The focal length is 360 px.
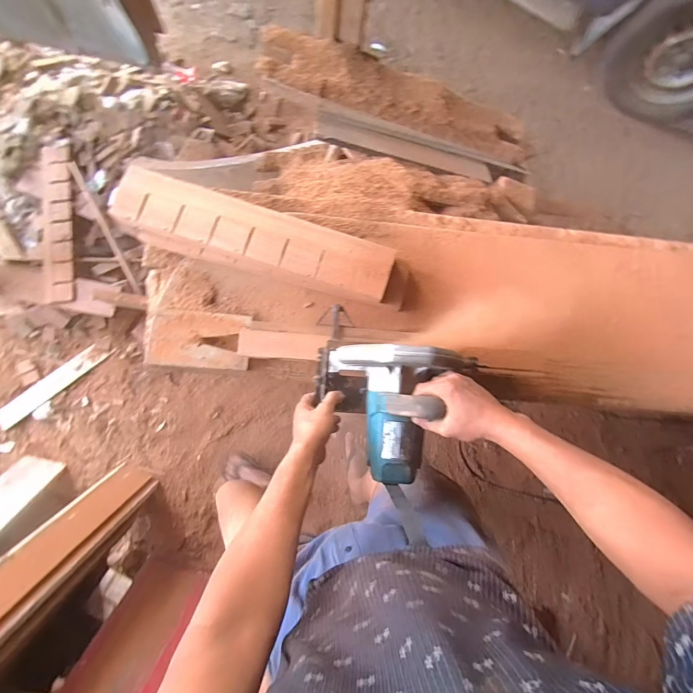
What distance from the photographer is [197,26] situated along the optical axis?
1.597 meters

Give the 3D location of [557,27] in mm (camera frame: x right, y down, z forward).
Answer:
(1022, -1542, 1721)

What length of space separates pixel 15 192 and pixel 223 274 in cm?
112.8

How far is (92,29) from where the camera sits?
3.846 feet

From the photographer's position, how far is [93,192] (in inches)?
50.34

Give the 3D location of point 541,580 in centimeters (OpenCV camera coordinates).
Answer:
(74.8, 89.9, 136.5)

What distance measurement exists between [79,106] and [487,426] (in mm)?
1780

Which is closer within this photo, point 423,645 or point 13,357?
point 423,645

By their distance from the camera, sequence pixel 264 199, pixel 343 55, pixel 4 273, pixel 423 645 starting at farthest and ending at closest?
pixel 4 273 → pixel 343 55 → pixel 264 199 → pixel 423 645

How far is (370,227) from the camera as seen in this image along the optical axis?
82.1cm

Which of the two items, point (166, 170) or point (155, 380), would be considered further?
point (155, 380)

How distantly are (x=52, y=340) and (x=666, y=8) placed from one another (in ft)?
9.101

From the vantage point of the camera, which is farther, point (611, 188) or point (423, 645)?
point (611, 188)

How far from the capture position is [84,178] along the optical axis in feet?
4.172

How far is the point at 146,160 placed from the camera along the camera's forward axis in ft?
4.146

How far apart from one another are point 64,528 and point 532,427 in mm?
1228

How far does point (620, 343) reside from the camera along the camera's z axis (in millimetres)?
787

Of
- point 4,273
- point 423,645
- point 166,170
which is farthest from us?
point 4,273

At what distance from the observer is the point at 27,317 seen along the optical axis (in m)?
1.278

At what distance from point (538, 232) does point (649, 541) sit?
0.697 meters

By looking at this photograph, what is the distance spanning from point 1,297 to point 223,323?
113.9 cm

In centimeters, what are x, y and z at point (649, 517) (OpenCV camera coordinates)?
(29.7, 16.8, 34.9)

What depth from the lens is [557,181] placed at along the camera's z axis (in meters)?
1.959
